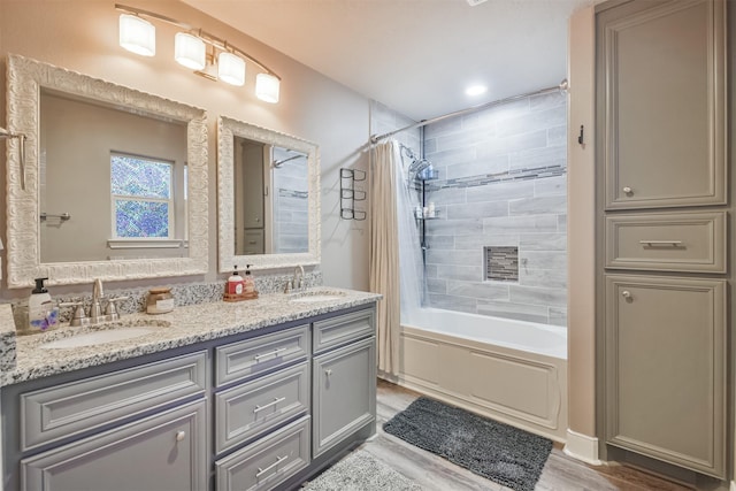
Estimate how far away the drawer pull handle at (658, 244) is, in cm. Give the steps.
Edge pixels: (639, 243), (682, 243)
Physical size ≈ 21.6 cm
Size in pixels = 682 - 639 = 43 px
Focal length ≈ 330 px
Distance from the camera = focal length × physical size / size in pixels = 330 × 21.6 / 43 = 165.8 cm
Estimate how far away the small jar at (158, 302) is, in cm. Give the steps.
Edge pixels: (145, 301), (174, 301)
Physical size ≈ 14.1 cm
Size in pixels = 174 - 145 = 29 px
Distance from the camera = focal length × physical size / size in pixels = 330 × 14.1 / 29 = 160.4 cm
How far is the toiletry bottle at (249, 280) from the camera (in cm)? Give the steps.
Edge pixels: (247, 264), (251, 293)
Physical size ≈ 17.5 cm
Size in pixels = √((251 - 247)² + (293 - 264)²) = 29 px
Distance from the camera = focal length × physical size / size in pixels = 330 × 17.5 / 29 = 199.1 cm
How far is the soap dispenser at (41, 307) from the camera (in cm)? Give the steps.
Edge pixels: (42, 277), (43, 331)
Physical size ≈ 20.8 cm
Size in pixels = √((43 - 42)² + (331 - 277)²) = 54 px
Distance from the camera = focal length × physical size / size in pixels = 330 × 20.8 / 54 = 127.1 cm
